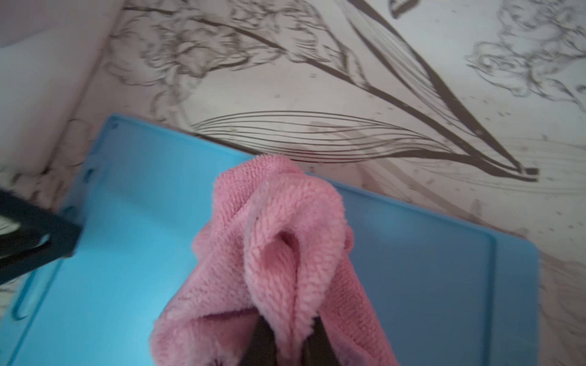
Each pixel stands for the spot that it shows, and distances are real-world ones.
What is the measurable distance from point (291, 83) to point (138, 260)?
0.151 metres

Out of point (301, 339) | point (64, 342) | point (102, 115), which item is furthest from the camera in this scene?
point (102, 115)

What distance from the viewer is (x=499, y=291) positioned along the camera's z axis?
12.0cm

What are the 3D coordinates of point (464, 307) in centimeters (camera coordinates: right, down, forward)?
(10.2, 6.9, 11.9)

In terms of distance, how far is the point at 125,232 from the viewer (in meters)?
0.131

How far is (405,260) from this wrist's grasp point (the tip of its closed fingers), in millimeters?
77

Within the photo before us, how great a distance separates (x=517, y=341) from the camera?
11.5 centimetres

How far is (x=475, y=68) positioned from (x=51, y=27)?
337 millimetres

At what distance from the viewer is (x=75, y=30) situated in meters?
0.168

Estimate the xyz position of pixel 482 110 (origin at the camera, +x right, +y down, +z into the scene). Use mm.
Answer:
(138, -46, 145)

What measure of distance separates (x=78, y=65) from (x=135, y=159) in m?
0.092

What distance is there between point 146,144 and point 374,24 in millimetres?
193

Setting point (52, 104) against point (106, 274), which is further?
point (52, 104)

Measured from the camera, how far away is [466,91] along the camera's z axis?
0.149 m

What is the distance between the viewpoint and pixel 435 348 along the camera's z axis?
0.114 meters

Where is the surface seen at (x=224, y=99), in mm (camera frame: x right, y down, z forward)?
(-47, -56, 152)

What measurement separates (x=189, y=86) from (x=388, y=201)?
0.161 m

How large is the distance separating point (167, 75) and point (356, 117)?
145mm

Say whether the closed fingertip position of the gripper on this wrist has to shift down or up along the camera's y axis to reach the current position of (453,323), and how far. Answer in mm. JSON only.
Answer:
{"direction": "down", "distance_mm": 26}

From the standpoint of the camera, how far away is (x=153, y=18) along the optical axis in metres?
0.169

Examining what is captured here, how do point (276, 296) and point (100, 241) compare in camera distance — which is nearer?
point (276, 296)

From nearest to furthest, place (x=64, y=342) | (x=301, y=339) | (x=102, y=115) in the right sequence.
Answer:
(x=301, y=339)
(x=64, y=342)
(x=102, y=115)

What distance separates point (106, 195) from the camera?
0.137m

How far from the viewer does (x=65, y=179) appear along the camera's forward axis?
141 mm

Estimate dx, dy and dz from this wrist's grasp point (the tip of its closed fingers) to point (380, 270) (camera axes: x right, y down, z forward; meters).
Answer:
(0.055, 0.000, 0.028)

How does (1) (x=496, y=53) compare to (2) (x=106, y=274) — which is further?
(1) (x=496, y=53)

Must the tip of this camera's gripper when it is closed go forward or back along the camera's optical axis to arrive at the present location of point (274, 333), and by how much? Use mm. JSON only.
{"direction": "back", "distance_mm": 30}
